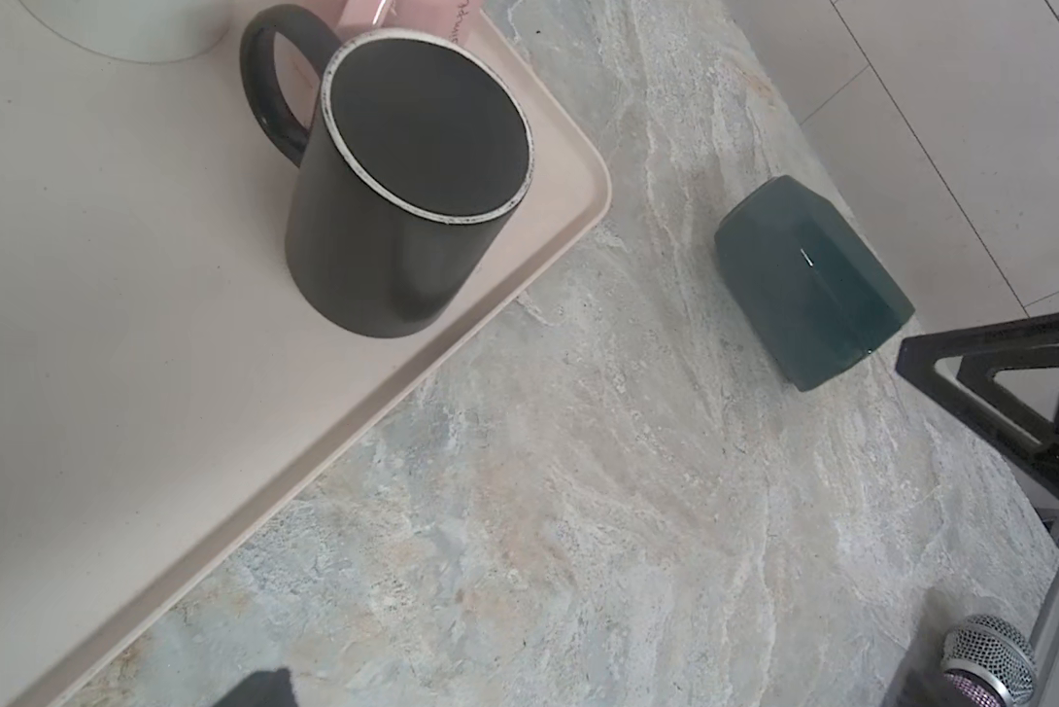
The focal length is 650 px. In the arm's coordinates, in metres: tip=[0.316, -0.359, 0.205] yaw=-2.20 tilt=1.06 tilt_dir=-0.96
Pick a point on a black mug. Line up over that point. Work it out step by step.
Black mug: pixel (416, 163)
Where the gripper would land: (336, 700)
Offset right in the picture ~ -0.022 m (measured parallel to the ground, though from here the point appears right of the landing spot)
Offset up in the picture ~ 0.152 m
Picture right, in the arm's axes = (cos(yaw), sin(yaw)) = (cos(-2.20), sin(-2.20)) = (-0.589, -0.808)
Picture up, in the arm's axes = (-sin(yaw), cos(yaw)) = (0.808, -0.589)
Move = offset right * picture right + offset up * picture up = -0.022 * (-0.589, -0.808) + 0.152 * (0.808, -0.589) = (0.136, -0.072) m
Target = tip + move = (0.316, -0.359) + (0.136, -0.072) = (0.452, -0.431) m
Length of the move = sqrt(0.136**2 + (-0.072)**2) = 0.154 m
Lined up to begin with (within 0.02 m)? 0.154 >= 0.02, so no
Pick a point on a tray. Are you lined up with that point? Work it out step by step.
Tray: pixel (27, 382)
Where the gripper would land: (336, 700)
Offset right in the picture ~ -0.121 m
Offset up in the picture ~ 0.090 m
Picture right, in the arm's axes = (cos(yaw), sin(yaw)) = (cos(-2.20), sin(-2.20)) = (-0.589, -0.808)
Picture up, in the arm's axes = (-sin(yaw), cos(yaw)) = (0.808, -0.589)
Move = offset right * picture right + offset up * picture up = -0.121 * (-0.589, -0.808) + 0.090 * (0.808, -0.589) = (0.144, 0.045) m
Target = tip + move = (0.316, -0.359) + (0.144, 0.045) = (0.460, -0.314) m
Length of the move = sqrt(0.144**2 + 0.045**2) = 0.151 m
Lined up (within 0.02 m)? 0.151 >= 0.02, so no
